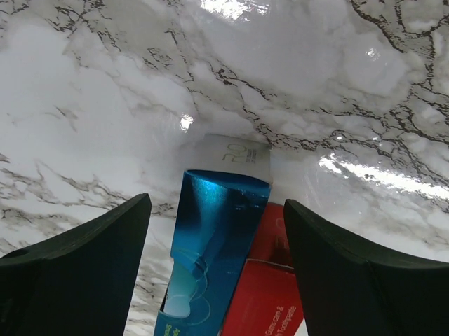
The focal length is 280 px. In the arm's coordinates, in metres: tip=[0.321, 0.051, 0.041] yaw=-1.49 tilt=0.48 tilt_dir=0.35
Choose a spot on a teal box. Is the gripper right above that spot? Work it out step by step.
Teal box: at (225, 190)
Where the gripper would land: (214, 205)
Offset right in the image ≈ 0.009 m
Offset up in the image ≈ 0.021 m
Image right, in the arm's axes = (cos(yaw), sin(yaw)) = (cos(-1.49), sin(-1.49)) = (0.081, -0.997)
Image up, in the arm's axes = (-sin(yaw), cos(yaw)) = (0.997, 0.081)
Move = offset right × image right + offset up × image up = 0.009 × (0.081, -0.997) + 0.021 × (0.997, 0.081) = (0.022, -0.007) m
Target = tip + move = (0.321, 0.051) + (0.022, -0.007) = (0.343, 0.044) m
Length of the move = √(0.022² + (-0.007)²) = 0.023 m
Lined up (within 0.02 m)? 0.023 ≥ 0.02, so no
